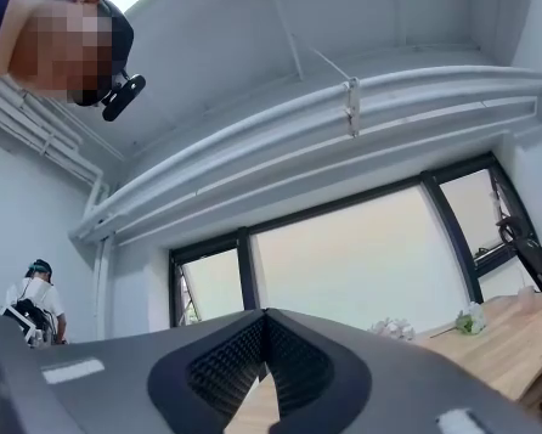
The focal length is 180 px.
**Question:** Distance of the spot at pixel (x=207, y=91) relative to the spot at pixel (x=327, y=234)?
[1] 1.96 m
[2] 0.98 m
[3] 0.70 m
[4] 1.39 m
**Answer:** [1]

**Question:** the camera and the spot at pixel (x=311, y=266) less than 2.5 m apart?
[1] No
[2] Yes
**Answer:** [2]

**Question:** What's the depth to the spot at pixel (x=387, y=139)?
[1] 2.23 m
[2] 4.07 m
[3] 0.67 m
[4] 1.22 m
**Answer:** [4]

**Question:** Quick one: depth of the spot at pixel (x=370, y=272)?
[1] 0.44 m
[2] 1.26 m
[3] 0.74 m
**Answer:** [2]

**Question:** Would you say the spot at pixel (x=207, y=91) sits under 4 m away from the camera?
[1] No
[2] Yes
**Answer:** [2]

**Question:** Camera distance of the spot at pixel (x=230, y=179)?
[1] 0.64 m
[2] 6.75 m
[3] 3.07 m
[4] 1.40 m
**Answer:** [4]

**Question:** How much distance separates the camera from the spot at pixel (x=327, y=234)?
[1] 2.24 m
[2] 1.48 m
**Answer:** [2]

